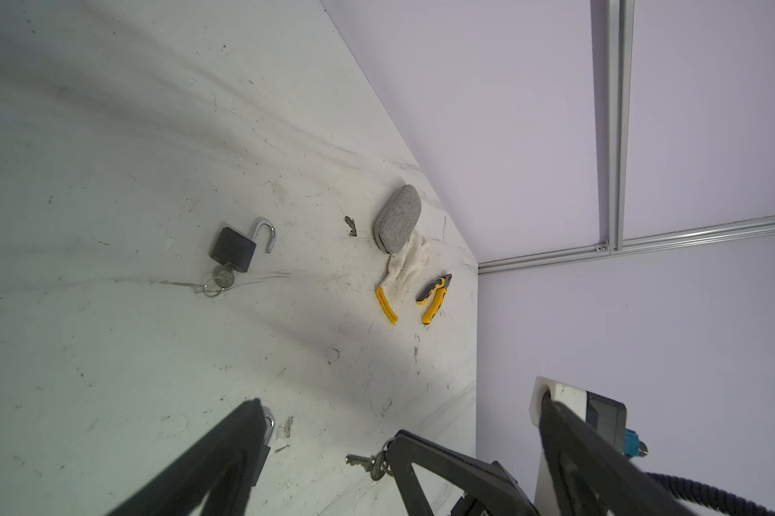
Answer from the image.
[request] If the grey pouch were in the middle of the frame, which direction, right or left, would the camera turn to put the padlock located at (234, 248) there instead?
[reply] left
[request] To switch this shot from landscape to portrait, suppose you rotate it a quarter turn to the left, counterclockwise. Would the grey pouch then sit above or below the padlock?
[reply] above
